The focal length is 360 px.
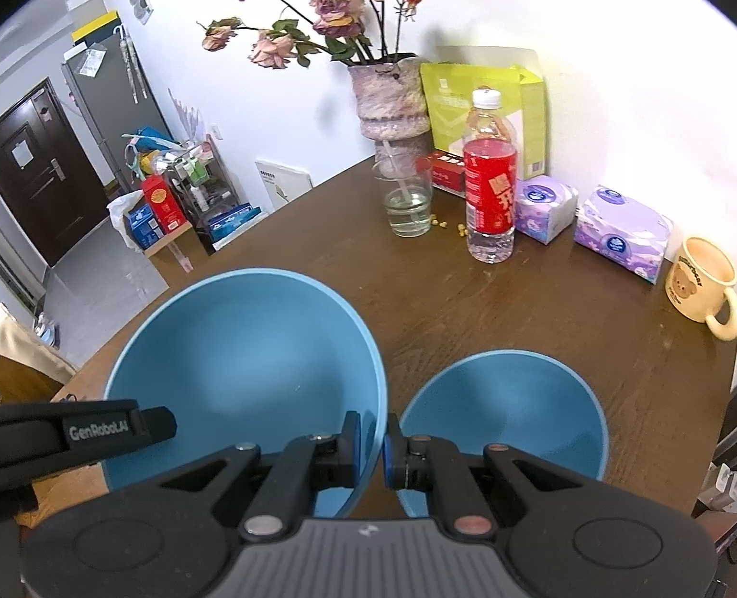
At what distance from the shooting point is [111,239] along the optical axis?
3.054 metres

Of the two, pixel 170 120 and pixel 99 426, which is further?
pixel 170 120

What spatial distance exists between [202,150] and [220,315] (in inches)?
76.97

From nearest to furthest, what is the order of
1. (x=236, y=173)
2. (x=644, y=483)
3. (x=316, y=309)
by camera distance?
(x=316, y=309) → (x=644, y=483) → (x=236, y=173)

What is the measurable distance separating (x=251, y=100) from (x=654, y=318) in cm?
135.0

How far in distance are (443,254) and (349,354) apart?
359mm

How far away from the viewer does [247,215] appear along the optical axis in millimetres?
1697

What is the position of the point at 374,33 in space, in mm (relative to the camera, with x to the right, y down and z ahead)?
(8, -457, 481)

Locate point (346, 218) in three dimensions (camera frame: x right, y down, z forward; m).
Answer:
(-0.038, -0.140, 0.608)

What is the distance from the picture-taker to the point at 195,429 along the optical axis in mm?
172

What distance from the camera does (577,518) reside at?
0.047m

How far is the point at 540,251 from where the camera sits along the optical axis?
46.0cm

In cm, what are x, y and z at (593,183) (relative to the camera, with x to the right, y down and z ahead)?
(34.8, -19.1, 45.4)

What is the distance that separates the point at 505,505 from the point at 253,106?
1.419 meters

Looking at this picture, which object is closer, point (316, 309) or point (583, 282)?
point (316, 309)

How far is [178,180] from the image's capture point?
1.697 meters

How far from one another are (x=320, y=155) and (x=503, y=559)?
1129 millimetres

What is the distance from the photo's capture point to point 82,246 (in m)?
3.317

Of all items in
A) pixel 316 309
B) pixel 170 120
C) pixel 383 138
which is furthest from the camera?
pixel 170 120

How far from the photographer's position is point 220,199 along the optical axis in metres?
1.952

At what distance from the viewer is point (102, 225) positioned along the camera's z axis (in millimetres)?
3527

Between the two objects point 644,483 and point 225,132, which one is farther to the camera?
point 225,132

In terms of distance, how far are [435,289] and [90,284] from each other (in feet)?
10.895
